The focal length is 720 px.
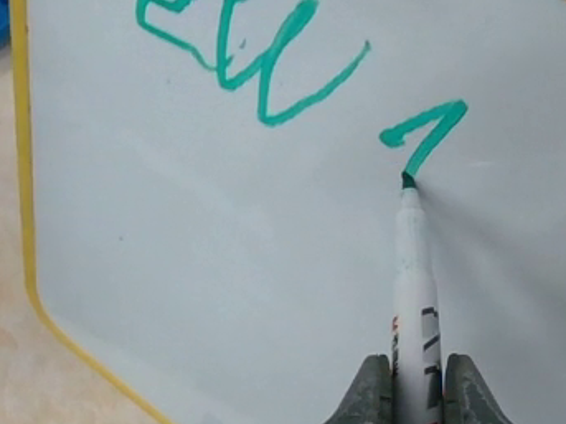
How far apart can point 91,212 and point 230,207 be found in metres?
0.077

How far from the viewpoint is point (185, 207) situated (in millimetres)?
248

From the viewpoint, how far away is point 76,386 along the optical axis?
38.9 centimetres

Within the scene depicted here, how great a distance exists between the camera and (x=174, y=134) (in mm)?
232

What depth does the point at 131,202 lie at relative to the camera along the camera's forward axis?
0.267 meters

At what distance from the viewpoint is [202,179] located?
0.768 feet

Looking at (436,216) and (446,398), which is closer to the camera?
(446,398)

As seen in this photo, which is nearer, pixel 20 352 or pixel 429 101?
pixel 429 101

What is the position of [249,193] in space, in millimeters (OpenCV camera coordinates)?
(-9, -5, 223)

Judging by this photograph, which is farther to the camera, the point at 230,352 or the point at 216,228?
the point at 230,352

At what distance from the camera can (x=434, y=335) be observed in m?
0.141

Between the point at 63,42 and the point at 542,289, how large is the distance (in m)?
0.164

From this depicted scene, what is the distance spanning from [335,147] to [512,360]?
75 millimetres

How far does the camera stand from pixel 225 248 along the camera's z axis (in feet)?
0.806

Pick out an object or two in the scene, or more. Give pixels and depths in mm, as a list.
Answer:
- short fresh stroke [436, 132]: 167 mm
- white marker [415, 284]: 151 mm

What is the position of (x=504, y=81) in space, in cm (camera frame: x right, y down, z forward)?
(4.7, -2.8, 14.9)

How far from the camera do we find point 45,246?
0.326m

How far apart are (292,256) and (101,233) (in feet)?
0.316
